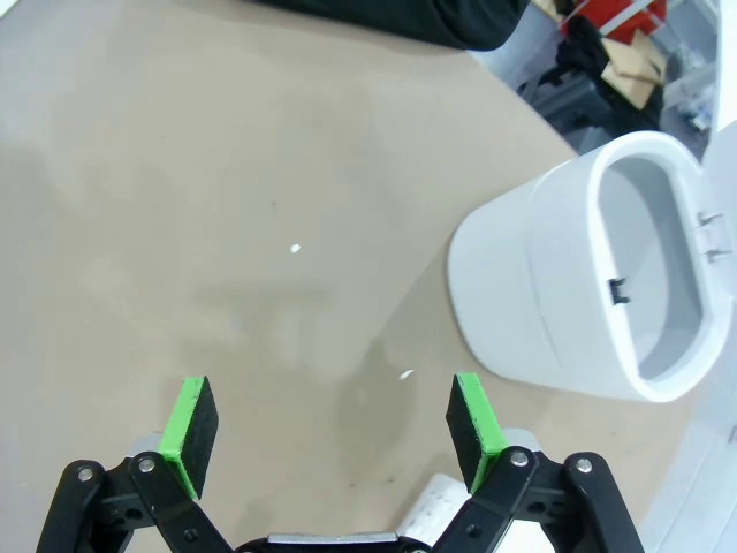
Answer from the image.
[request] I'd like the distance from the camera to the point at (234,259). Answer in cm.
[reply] Looking through the camera, the point at (234,259) is about 24.5 cm away.
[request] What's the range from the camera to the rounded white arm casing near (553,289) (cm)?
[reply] From the lens, the rounded white arm casing near (553,289) is about 18.0 cm away.
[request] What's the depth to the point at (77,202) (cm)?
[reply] Measured from the camera, the point at (77,202) is 21.9 cm away.
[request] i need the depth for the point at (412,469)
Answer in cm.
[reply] Relative to the camera, the point at (412,469) sits at a depth of 26.4 cm.
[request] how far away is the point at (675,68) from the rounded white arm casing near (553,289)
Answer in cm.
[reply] Measured in 3D, the distance from the rounded white arm casing near (553,289) to the point at (675,68) is 219.3 cm.
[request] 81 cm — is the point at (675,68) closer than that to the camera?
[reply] no
